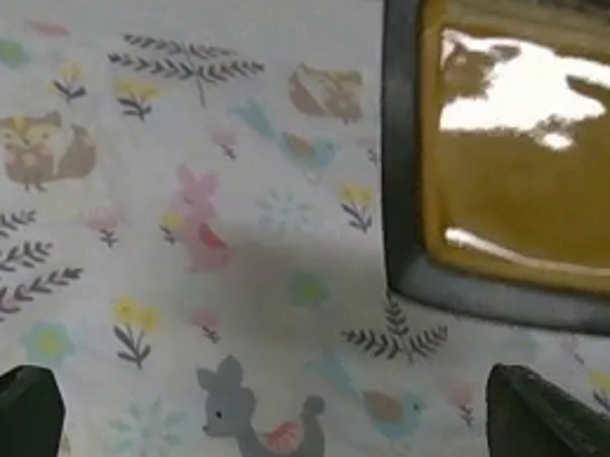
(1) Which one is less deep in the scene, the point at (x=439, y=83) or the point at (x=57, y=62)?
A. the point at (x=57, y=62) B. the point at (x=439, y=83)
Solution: B
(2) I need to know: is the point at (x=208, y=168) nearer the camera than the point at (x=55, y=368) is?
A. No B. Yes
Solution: A
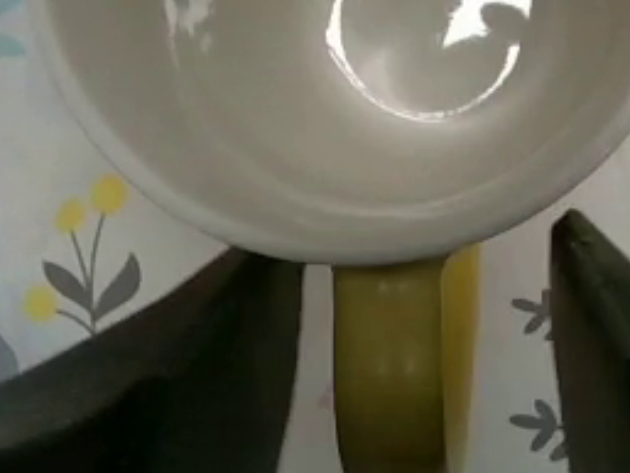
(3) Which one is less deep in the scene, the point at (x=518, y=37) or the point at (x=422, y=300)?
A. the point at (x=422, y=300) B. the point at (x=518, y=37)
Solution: A
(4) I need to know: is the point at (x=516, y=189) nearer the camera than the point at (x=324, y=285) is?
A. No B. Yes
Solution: B
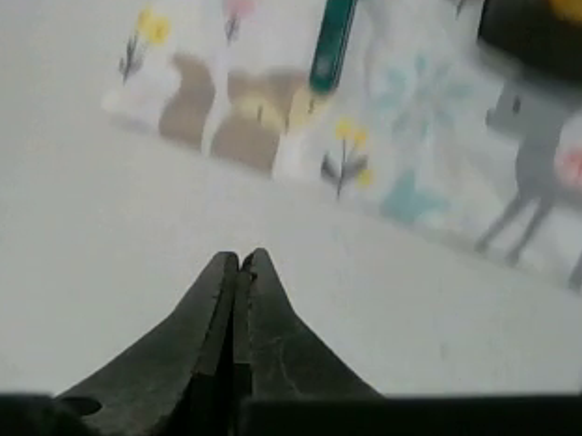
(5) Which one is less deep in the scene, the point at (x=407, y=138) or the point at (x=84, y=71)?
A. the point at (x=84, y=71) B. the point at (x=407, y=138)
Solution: B
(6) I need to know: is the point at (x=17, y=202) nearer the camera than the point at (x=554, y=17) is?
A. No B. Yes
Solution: A
